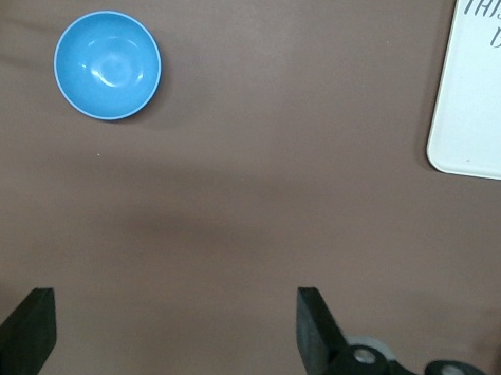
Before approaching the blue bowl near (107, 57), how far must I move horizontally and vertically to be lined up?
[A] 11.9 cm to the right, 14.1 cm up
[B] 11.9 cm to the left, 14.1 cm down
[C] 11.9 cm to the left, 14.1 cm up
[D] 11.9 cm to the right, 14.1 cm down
[C]
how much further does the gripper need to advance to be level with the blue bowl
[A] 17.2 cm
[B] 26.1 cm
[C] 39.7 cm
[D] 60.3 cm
[C]
